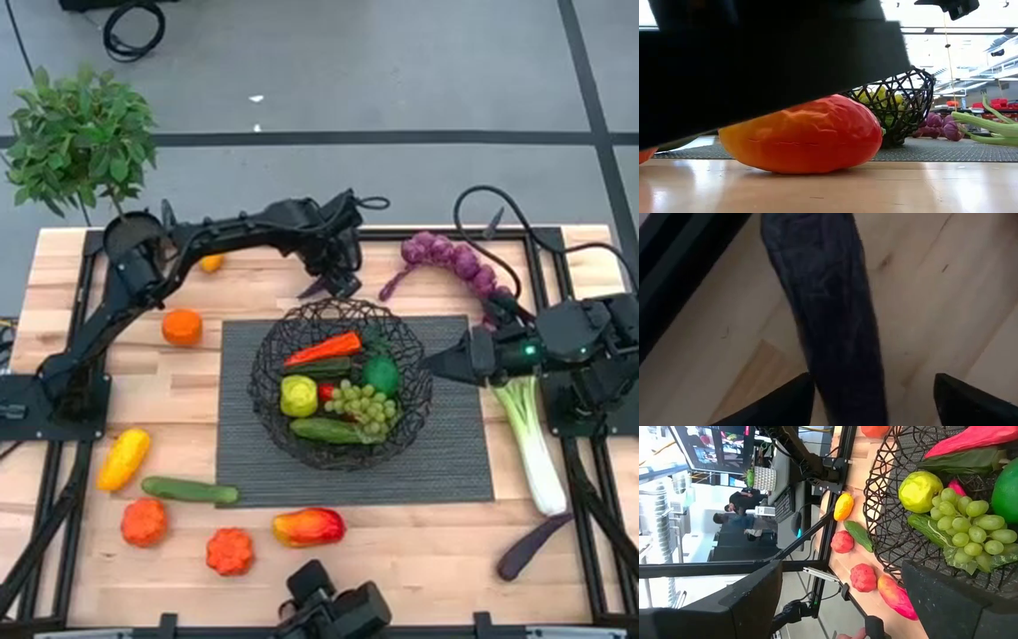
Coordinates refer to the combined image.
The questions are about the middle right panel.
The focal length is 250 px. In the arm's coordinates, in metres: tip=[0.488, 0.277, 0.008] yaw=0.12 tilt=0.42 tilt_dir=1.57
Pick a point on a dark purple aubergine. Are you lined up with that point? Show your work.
Dark purple aubergine: at (832, 318)
Going straight down, the gripper lands at: (878, 386)
Error right in the image ≈ -0.020 m
Error up in the image ≈ 0.028 m
Image right, in the arm's axes = (cos(yaw), sin(yaw)) = (cos(0.12), sin(0.12)) = (0.993, 0.120)
Image up, in the arm's axes = (-sin(yaw), cos(yaw)) = (-0.120, 0.993)
Move = error right · image right + error up · image up = -0.020 · (0.993, 0.120) + 0.028 · (-0.120, 0.993) = (-0.023, 0.025) m
New position = tip + move = (0.488, 0.277) + (-0.023, 0.025) = (0.465, 0.302) m
Length of the move = √((-0.023)² + 0.025²) = 0.034 m
Lined up (within 0.02 m)? 0.034 ≥ 0.02, so no
